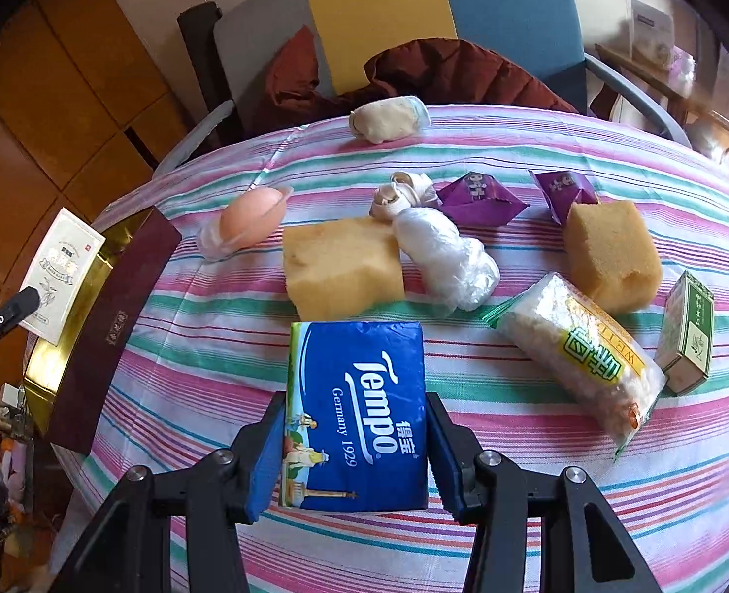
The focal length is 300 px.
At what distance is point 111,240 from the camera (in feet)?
1.143

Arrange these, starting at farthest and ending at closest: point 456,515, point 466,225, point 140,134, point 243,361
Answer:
point 140,134, point 466,225, point 243,361, point 456,515

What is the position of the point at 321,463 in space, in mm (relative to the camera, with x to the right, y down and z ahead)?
(-14, 56, 91)

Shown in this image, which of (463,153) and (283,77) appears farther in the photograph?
(283,77)

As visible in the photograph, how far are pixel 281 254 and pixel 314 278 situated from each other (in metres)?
0.083

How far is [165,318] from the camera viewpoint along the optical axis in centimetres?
23.1

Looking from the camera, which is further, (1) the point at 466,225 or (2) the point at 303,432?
(1) the point at 466,225

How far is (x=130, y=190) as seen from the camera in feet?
3.002

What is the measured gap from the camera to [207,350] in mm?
195

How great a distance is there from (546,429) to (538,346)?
42 millimetres

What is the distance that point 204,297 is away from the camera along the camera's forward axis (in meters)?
0.232

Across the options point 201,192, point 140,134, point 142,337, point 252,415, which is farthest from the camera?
point 140,134

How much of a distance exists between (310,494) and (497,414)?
3.77 inches

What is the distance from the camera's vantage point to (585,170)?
0.212 meters

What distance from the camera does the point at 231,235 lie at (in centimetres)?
21.6

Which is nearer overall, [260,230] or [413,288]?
[413,288]

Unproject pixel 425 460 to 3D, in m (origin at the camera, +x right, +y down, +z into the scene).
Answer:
(0.021, 0.055, 0.091)

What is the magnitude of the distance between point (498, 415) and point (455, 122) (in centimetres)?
30.7

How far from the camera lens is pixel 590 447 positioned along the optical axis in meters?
0.105

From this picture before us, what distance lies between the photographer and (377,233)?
179mm

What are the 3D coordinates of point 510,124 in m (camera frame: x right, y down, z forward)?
(0.164, -0.195, 0.272)

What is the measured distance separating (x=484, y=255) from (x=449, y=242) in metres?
0.023

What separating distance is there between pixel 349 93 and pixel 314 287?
63.0 cm
